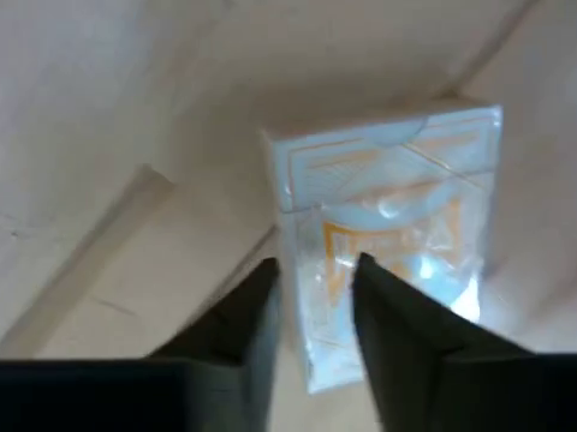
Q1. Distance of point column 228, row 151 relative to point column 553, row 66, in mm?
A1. Roughly 113 millimeters.

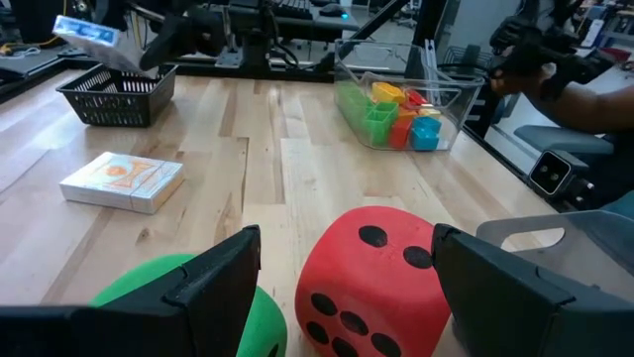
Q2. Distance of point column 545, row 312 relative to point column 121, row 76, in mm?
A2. Roughly 639 millimeters.

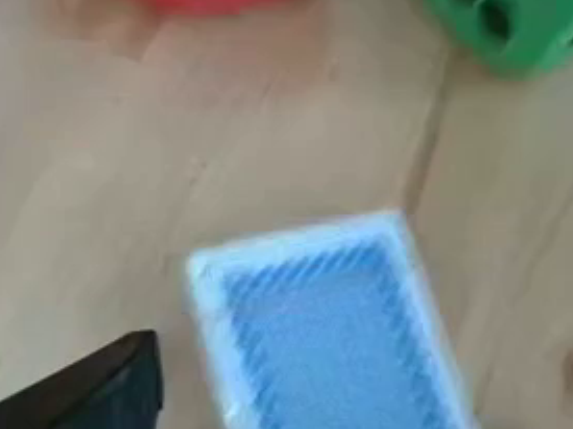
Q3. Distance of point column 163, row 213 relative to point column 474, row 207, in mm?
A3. Roughly 104 millimeters.

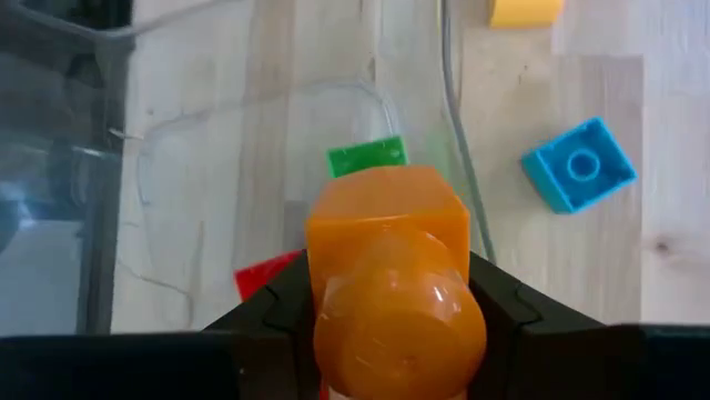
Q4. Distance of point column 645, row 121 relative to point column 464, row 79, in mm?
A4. Roughly 89 millimeters.

